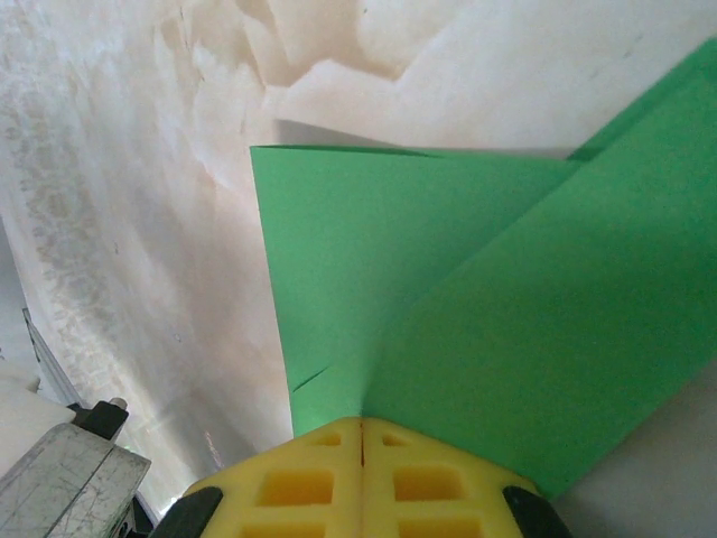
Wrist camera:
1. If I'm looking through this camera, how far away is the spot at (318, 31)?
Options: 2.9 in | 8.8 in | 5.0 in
2.9 in
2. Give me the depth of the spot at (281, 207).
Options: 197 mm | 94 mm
94 mm
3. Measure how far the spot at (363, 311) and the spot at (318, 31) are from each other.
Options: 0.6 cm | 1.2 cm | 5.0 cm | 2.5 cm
5.0 cm
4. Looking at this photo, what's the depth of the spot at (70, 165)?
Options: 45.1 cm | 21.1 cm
21.1 cm
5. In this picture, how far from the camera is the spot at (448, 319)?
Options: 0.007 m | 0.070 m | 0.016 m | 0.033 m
0.070 m
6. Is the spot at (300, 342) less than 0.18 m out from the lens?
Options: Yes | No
Yes
